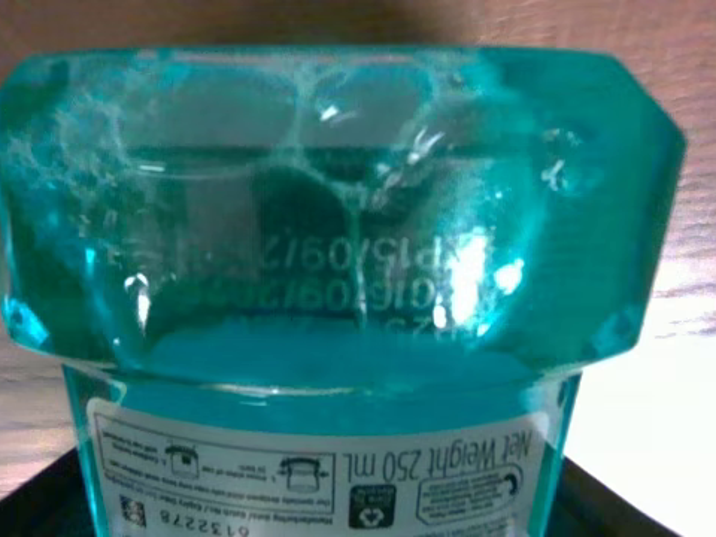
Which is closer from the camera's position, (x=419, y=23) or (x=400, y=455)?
(x=400, y=455)

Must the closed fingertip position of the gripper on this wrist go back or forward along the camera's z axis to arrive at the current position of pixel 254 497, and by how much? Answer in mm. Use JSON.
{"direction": "back", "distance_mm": 43}

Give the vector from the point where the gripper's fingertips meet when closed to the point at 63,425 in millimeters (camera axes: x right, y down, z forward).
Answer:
(-56, 1, 7)

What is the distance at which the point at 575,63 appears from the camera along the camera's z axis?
0.275 ft

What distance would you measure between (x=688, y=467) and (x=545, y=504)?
0.241 ft

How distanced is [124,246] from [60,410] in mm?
68

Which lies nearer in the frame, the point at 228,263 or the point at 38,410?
the point at 228,263

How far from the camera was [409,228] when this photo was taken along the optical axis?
0.180 feet

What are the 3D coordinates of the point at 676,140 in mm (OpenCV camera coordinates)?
(56, -23, 91)

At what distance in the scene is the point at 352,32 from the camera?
0.082 m

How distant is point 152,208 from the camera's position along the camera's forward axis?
0.177ft

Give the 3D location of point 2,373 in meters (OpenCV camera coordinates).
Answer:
(-0.076, 0.023, 0.096)

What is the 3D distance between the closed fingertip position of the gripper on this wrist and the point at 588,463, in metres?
0.064

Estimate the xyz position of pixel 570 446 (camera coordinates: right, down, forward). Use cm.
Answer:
(4.7, 3.9, 11.1)

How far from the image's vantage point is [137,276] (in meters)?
0.054

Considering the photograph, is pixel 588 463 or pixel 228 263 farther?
pixel 588 463

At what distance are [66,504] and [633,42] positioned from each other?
0.366ft

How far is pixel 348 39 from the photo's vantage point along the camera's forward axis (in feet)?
0.270

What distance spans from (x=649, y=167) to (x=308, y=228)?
0.231 ft

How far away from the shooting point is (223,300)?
53 mm

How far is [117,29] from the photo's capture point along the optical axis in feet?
0.258

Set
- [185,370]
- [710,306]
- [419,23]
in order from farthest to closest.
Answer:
[710,306] > [419,23] > [185,370]

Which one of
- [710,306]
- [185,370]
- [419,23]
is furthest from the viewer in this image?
[710,306]

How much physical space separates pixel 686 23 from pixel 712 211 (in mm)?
34

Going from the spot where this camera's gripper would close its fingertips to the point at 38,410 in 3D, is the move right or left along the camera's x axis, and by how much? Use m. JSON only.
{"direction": "left", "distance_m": 0.061}

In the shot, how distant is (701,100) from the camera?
9.0 cm

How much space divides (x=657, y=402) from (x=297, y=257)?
0.310 feet
